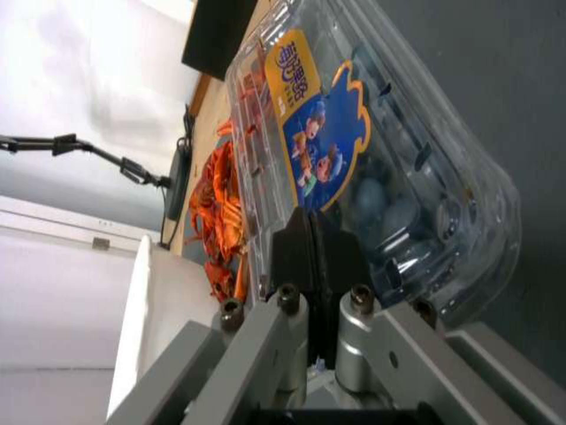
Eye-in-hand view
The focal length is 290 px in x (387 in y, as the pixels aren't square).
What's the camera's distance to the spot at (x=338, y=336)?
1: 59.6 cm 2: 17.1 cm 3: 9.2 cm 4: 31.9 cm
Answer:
3
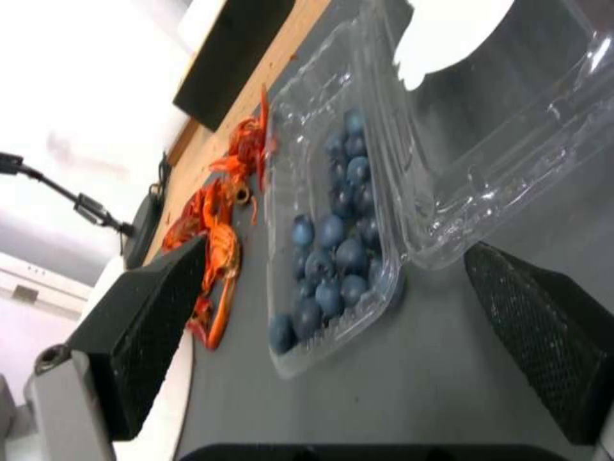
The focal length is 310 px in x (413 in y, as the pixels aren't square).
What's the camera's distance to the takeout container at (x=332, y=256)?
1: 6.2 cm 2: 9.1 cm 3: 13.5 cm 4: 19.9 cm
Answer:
4
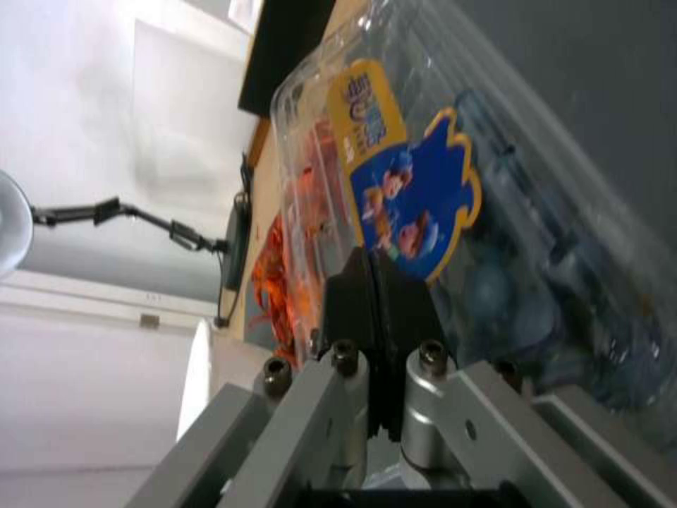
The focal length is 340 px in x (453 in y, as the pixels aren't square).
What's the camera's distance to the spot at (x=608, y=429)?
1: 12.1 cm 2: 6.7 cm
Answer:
2
